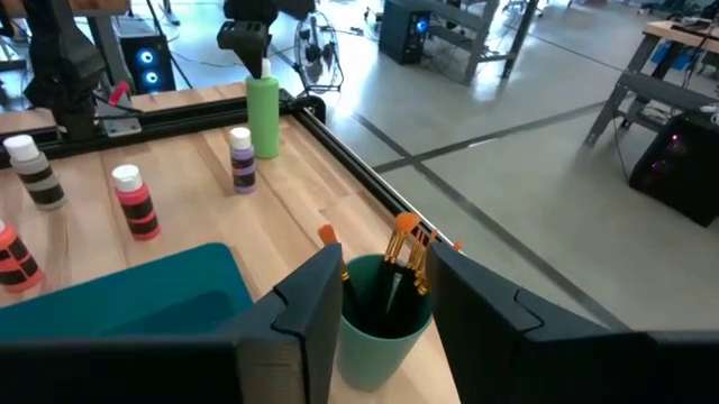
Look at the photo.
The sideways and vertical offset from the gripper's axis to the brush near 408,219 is 1.3 inches right and 2.8 inches down.
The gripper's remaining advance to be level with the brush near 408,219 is 7.6 inches.
